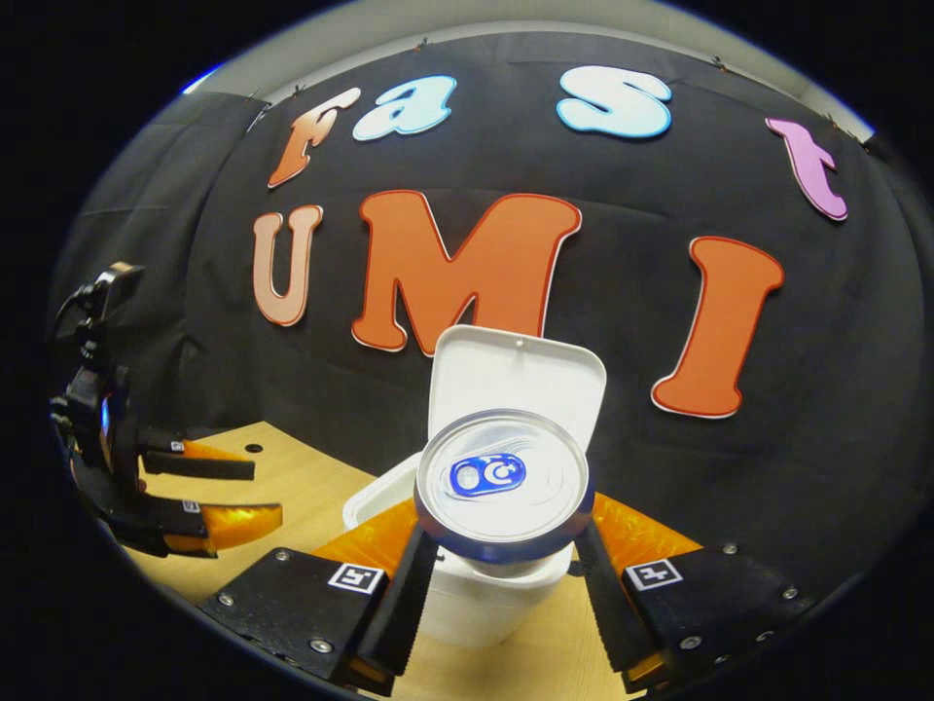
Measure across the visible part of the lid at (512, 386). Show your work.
Actual size ≈ 18.9 cm
Edge pixels: (431, 380), (602, 393)
Size in pixels = √((602 − 431)² + (393 − 380)²) = 171 px
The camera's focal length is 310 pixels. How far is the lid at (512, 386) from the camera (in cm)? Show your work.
Distance from the camera = focal length × actual size ÷ size in pixels = 310 × 18.9 ÷ 171 = 34.3 cm
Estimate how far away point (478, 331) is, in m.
0.321
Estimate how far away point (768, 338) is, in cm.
33.5
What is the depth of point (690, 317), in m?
0.365
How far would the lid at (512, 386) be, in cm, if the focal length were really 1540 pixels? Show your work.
Distance from the camera = focal length × actual size ÷ size in pixels = 1540 × 18.9 ÷ 171 = 170.2 cm
